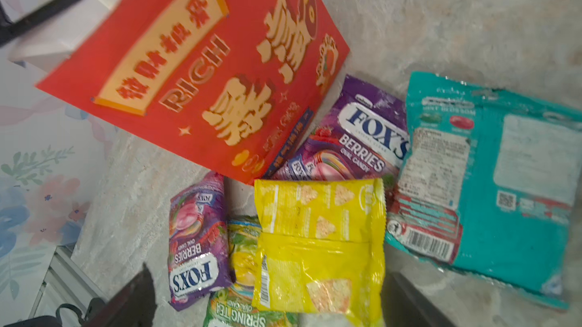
If the purple packet located at [199, 270] were turned to face toward the yellow packet located at [323, 221], which way would it face in the image, left or right?
A) left B) right
B)

Reading this image like a line of English text, which would you reach first, the purple packet located at [199, 270] or the yellow packet located at [323, 221]?
A) the purple packet B) the yellow packet
A)

If this photo were cut into a left photo and a right photo, which one, right or left, would the teal packet located at [490, 174] mostly fit into?
A) right B) left
A)

